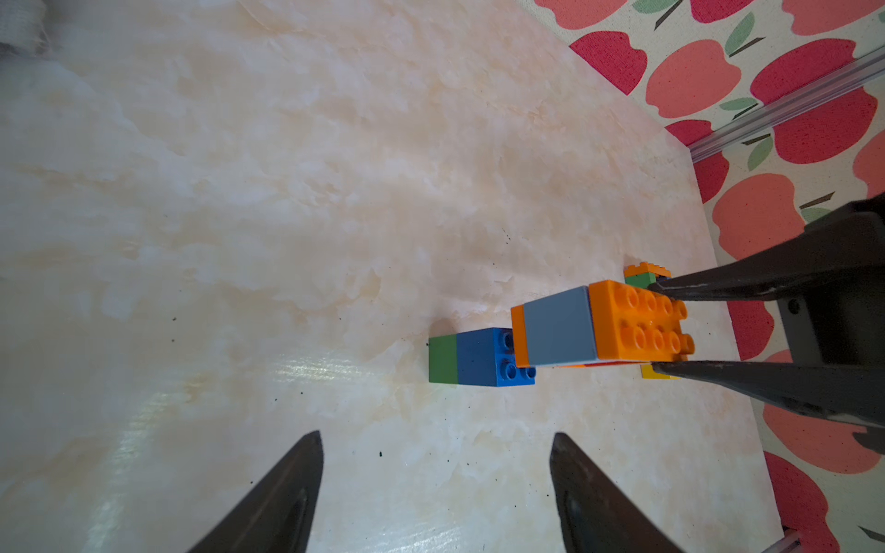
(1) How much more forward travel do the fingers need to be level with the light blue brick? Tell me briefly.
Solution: 6.1 cm along the approach axis.
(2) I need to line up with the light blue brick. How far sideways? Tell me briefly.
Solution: About 6.0 cm right.
